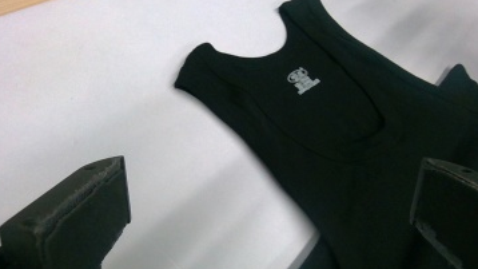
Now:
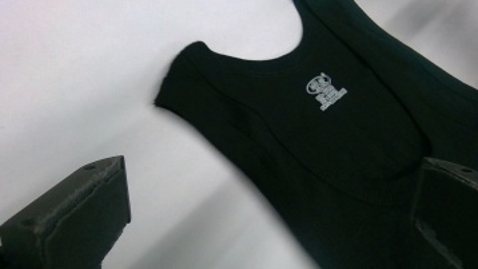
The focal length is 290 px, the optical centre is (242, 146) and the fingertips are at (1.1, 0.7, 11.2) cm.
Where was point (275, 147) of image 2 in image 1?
[262, 119]
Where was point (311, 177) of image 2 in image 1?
[289, 140]
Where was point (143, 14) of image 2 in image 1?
[165, 22]
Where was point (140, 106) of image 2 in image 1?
[164, 88]
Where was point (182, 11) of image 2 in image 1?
[194, 21]
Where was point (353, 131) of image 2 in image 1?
[323, 110]
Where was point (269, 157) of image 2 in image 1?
[258, 125]
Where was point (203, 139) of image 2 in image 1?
[210, 111]
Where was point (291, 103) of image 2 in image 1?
[275, 88]
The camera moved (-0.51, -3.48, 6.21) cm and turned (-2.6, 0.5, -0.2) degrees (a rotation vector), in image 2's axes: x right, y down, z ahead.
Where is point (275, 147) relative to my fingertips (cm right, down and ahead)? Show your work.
Same point in image 1: (262, 119)
Lens distortion: small
Without the rotation = (262, 119) rotated by (2.6, -0.5, 0.2) degrees = (260, 106)
Parallax in y = 106 - 147 = -41 px
Pixels from centre = 106 - 146 = -40 px
Depth = (focal length * move down - pixels from centre * move ahead) / parallax = (290 * (-3.48) - (-40) * 6.21) / (-41) = (-1009.2 - (-248.4)) / (-41) = -760.8 / (-41) = 18.6 cm
Right of the camera = (x - centre x) * depth / focal length = (275 - 242) * 18.6 / 290 = 2.1 cm
Down from the camera = (y - centre y) * depth / focal length = (147 - 146) * 18.6 / 290 = 0.1 cm
Offset = (right, down, depth) - fingertips = (2.1, 0.1, 18.6) - (1.1, 0.7, 11.2) = (1.0, -0.6, 7.4) cm
Between the fingers? no
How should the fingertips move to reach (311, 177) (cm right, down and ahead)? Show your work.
Same point in image 1: (289, 140)
Lens distortion: small
Without the rotation = (289, 140) rotated by (2.6, -0.5, 0.2) degrees = (287, 127)
Parallax in y = 127 - 177 = -50 px
Pixels from centre = 127 - 146 = -19 px
Depth = (focal length * move down - pixels from centre * move ahead) / parallax = (290 * (-3.48) - (-19) * 6.21) / (-50) = (-1009.2 - (-117.99)) / (-50) = -891.21 / (-50) = 17.8 cm
Right of the camera = (x - centre x) * depth / focal length = (311 - 242) * 17.8 / 290 = 4.2 cm
Down from the camera = (y - centre y) * depth / focal length = (177 - 146) * 17.8 / 290 = 1.9 cm
Offset = (right, down, depth) - fingertips = (4.2, 1.9, 17.8) - (1.1, 0.7, 11.2) = (3.1, 1.2, 6.6) cm
Between the fingers? no
